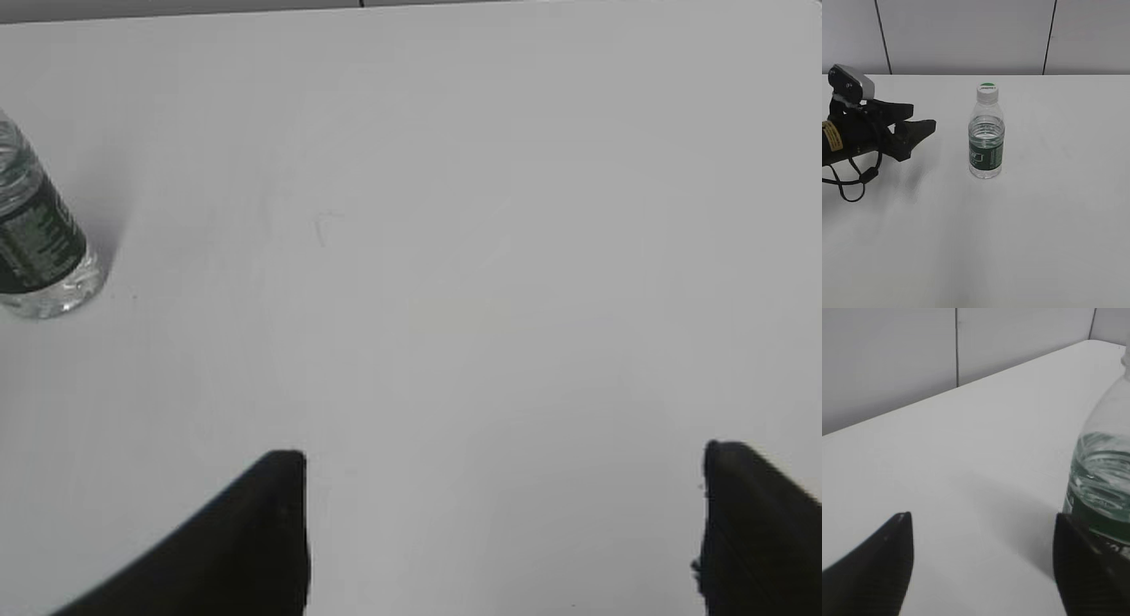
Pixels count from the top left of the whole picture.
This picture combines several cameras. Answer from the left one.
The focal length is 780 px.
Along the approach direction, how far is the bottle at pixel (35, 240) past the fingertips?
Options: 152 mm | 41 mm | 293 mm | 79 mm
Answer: 293 mm
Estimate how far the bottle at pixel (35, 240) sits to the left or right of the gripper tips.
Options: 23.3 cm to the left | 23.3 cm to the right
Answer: 23.3 cm to the left
